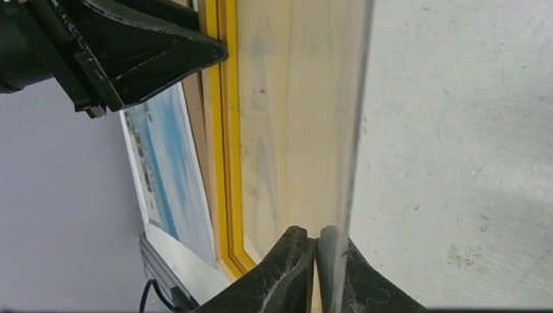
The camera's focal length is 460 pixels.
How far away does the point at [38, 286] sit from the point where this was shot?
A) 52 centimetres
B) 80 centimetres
B
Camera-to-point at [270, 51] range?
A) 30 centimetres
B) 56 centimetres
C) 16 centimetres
A
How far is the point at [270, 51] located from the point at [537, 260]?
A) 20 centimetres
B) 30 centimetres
A
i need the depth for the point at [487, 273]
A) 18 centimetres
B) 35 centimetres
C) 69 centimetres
A
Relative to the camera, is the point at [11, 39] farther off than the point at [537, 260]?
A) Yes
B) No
A
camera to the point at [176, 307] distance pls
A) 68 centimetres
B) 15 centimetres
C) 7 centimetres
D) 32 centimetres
A
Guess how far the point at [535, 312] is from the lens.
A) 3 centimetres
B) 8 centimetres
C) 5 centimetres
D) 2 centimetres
A
